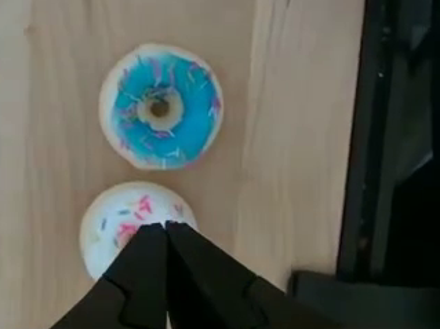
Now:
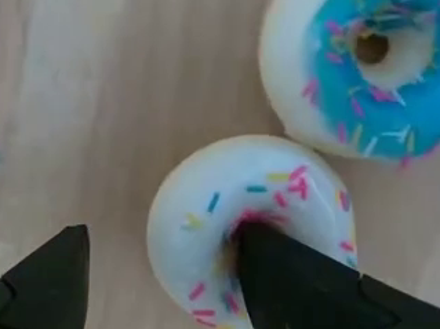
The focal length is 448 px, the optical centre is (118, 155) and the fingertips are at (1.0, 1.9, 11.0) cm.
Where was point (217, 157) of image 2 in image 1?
[104, 201]
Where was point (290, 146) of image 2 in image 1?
[140, 184]
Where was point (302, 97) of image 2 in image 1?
[122, 147]
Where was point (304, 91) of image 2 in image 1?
[121, 143]
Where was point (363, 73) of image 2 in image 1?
[151, 125]
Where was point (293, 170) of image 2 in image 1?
[141, 198]
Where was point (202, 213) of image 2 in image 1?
[99, 231]
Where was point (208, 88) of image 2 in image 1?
[85, 149]
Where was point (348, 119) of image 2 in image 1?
[147, 152]
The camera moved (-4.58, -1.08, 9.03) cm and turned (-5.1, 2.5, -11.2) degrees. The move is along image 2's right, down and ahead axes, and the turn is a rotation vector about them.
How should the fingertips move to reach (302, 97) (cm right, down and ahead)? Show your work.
In image 1: (122, 147)
Lens distortion: small
Corrected for the turn = (122, 147) rotated by (5.1, -2.5, 11.2) degrees = (108, 106)
Shift in x = 108 - 302 = -194 px
Pixels from centre = 108 - 118 = -10 px
Depth = (focal length × move right - pixels from centre × move ahead) / shift = (448 × (-4.58) - (-10) × 9.03) / (-194) = (-2051.84 - (-90.3)) / (-194) = -1961.54 / (-194) = 10.1 cm
Right of the camera = (x - centre x) × depth / focal length = (302 - 118) × 10.1 / 448 = 4.1 cm
Down from the camera = (y - centre y) × depth / focal length = (97 - 155) × 10.1 / 448 = -1.3 cm
From the fingertips = (right, down, depth) - fingertips = (4.1, -1.3, 10.1) - (1.0, 1.9, 11.0) = (3.1, -3.2, -0.9) cm
Would closing now pinch that exact spot? no
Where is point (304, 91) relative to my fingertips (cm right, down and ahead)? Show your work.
In image 1: (121, 143)
Lens distortion: small
Corrected for the turn = (121, 143) rotated by (5.1, -2.5, 11.2) degrees = (108, 102)
Shift in x = 108 - 304 = -196 px
Pixels from centre = 108 - 118 = -10 px
Depth = (focal length × move right - pixels from centre × move ahead) / shift = (448 × (-4.58) - (-10) × 9.03) / (-196) = (-2051.84 - (-90.3)) / (-196) = -1961.54 / (-196) = 10.0 cm
Right of the camera = (x - centre x) × depth / focal length = (304 - 118) × 10.0 / 448 = 4.2 cm
Down from the camera = (y - centre y) × depth / focal length = (91 - 155) × 10.0 / 448 = -1.4 cm
From the fingertips = (right, down, depth) - fingertips = (4.2, -1.4, 10.0) - (1.0, 1.9, 11.0) = (3.2, -3.3, -1.0) cm
Would closing now pinch that exact spot? no
